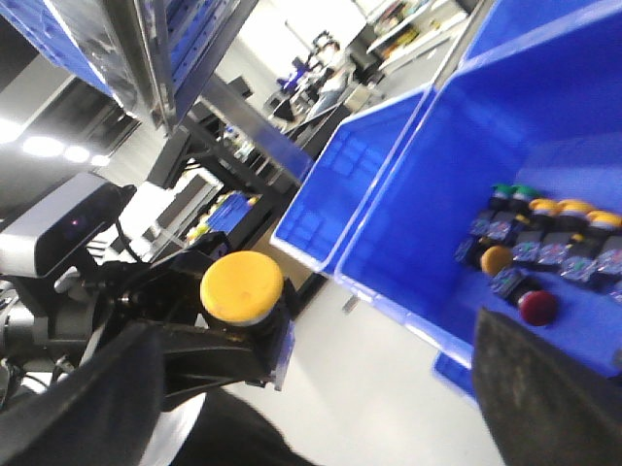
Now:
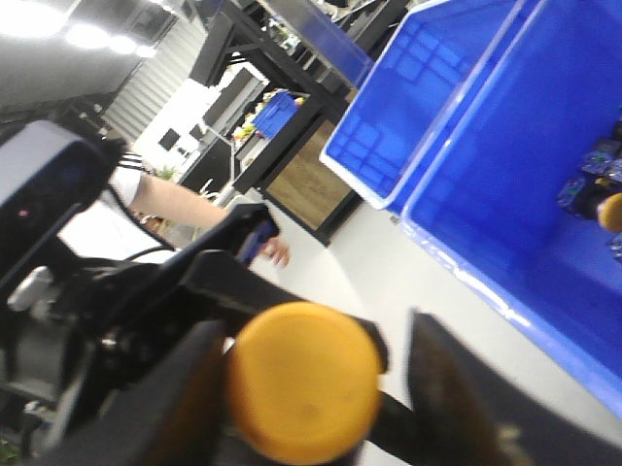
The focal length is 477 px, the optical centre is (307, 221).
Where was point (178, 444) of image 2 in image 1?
on the gripper
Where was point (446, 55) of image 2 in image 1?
[373, 157]
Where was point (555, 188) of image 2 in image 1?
[452, 249]
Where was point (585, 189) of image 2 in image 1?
[472, 247]
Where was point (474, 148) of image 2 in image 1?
[388, 217]
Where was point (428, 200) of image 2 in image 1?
[355, 259]
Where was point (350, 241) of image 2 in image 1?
[303, 334]
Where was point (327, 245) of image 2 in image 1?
hidden
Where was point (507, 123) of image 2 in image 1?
[411, 199]
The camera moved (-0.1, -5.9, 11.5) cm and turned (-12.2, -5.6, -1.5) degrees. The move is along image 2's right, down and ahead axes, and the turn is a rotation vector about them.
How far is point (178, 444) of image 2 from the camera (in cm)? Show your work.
In image 1: it moves with the camera, so can't triangulate
Depth by eye ~ 8.0 cm
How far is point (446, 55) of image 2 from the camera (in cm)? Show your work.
In image 1: (373, 157)
Lens distortion: small
Corrected for the turn = (373, 157) rotated by (12.2, 5.6, 1.5) degrees = (430, 49)
Disparity in x = 430 - 446 = -16 px
Pixels from centre = 430 - 307 = 123 px
Depth = (focal length * move right - pixels from centre * move ahead) / disparity = (477 * (-0.1) - 123 * 11.5) / (-16) = (-47.7 - 1414.5) / (-16) = -1462.2 / (-16) = 91.4 cm
